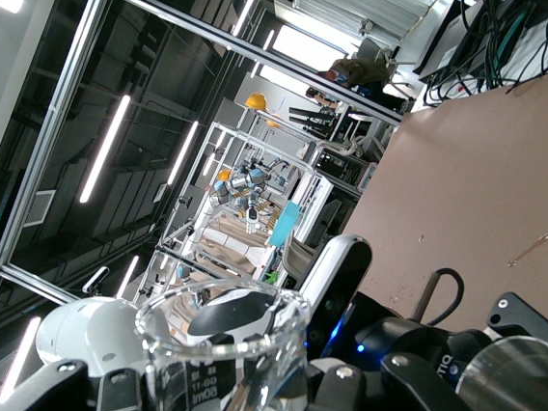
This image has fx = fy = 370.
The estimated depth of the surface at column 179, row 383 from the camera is 96 mm.
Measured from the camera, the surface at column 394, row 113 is 1285 mm away.
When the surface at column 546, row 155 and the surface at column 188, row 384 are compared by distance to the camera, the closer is the surface at column 188, row 384.
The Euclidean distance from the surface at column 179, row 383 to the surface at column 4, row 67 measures 2994 mm.
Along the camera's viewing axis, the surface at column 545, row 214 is 436 mm out.
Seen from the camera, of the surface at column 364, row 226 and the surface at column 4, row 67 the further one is the surface at column 4, row 67.
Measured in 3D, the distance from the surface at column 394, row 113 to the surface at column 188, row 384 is 1317 mm.
